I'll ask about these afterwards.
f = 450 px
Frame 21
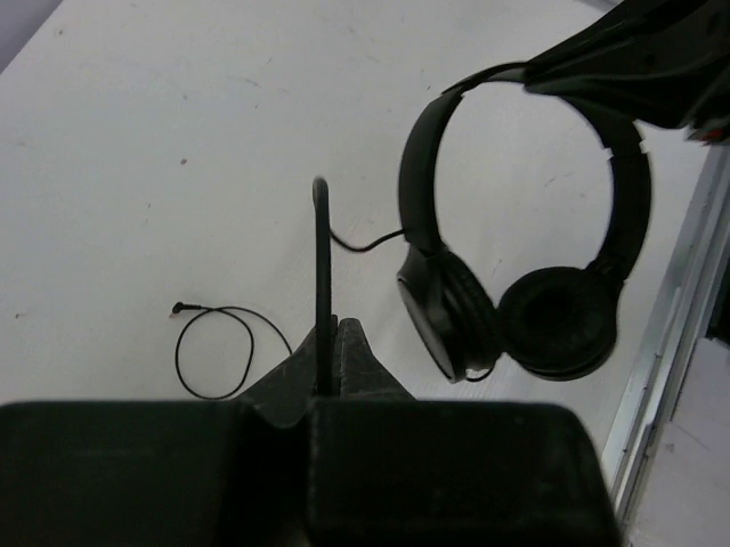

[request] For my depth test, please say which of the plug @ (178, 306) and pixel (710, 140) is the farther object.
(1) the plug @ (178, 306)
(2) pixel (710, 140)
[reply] (1)
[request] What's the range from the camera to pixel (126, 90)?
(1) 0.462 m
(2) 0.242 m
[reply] (1)
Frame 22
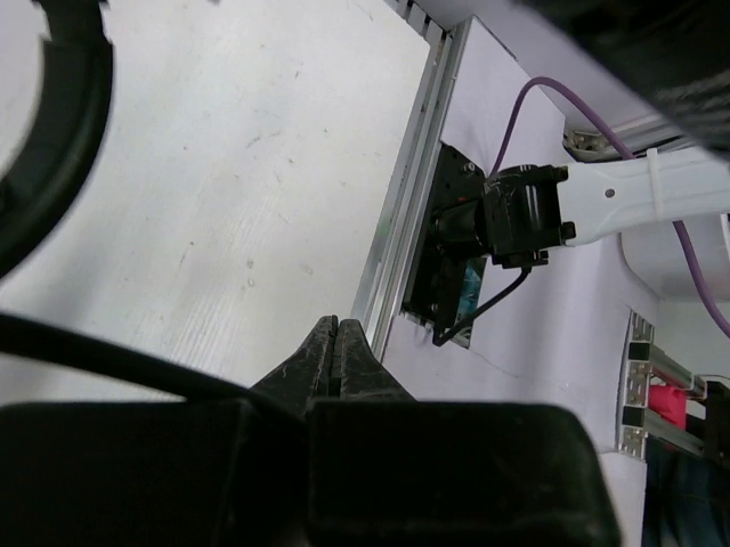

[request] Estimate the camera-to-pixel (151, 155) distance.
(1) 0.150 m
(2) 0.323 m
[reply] (2)
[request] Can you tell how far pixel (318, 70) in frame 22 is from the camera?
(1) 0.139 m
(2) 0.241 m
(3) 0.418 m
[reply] (3)
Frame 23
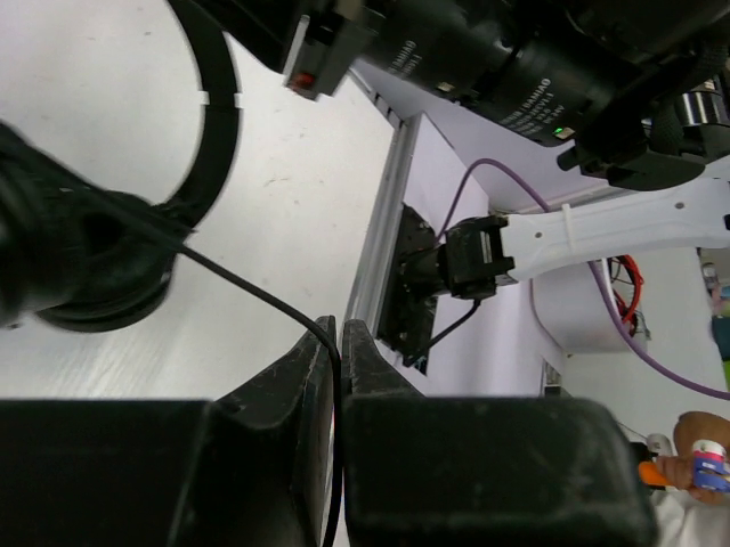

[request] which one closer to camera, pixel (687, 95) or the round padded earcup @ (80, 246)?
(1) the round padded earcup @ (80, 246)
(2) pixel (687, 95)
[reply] (1)
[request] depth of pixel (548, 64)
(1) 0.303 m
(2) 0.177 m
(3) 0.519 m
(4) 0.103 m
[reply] (2)
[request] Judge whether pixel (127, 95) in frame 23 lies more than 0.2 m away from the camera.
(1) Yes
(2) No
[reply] (1)
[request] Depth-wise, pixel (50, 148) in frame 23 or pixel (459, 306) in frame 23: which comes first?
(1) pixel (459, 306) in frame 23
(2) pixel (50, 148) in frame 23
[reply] (2)
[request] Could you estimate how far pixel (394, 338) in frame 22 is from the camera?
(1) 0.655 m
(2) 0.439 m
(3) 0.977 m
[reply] (2)
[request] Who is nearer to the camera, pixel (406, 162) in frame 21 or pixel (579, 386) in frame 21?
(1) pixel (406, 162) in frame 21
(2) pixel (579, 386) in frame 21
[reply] (1)
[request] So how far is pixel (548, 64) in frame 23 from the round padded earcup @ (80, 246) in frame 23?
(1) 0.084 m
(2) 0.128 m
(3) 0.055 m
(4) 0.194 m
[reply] (4)
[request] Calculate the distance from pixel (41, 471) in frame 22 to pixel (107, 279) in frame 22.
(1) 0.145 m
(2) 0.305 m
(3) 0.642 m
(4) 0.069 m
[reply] (2)
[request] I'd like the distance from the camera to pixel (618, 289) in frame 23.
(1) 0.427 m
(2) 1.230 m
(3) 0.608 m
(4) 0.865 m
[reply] (4)
